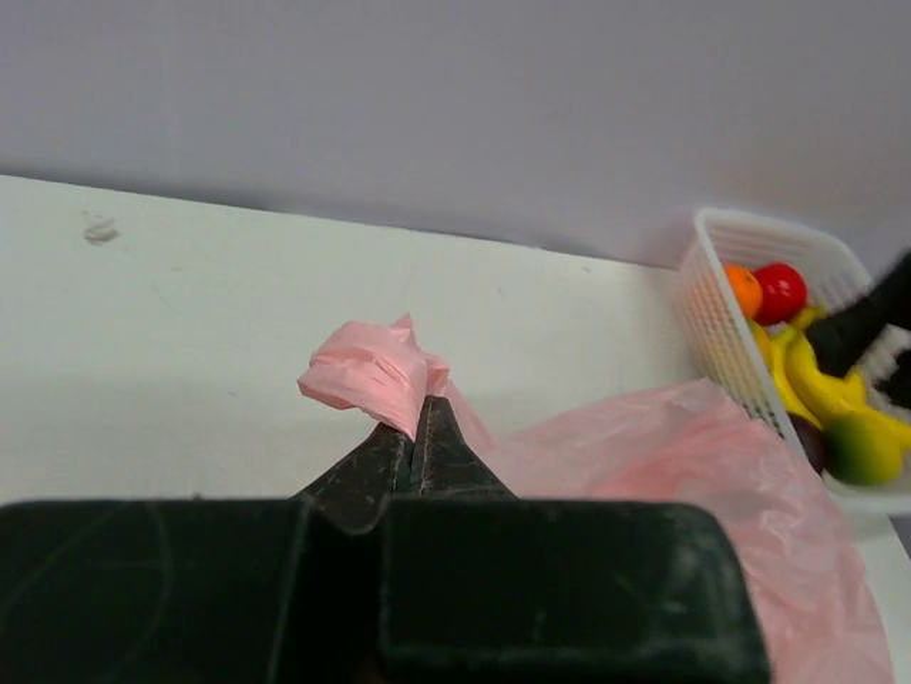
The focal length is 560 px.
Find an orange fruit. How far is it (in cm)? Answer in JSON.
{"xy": [748, 291], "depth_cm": 63.1}
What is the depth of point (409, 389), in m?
0.125
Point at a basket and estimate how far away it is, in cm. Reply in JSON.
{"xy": [750, 241], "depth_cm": 67.6}
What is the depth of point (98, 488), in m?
0.385
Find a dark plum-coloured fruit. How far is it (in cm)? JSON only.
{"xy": [814, 435], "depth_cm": 54.6}
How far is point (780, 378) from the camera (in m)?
0.612
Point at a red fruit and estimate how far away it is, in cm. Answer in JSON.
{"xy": [779, 278], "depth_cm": 66.3}
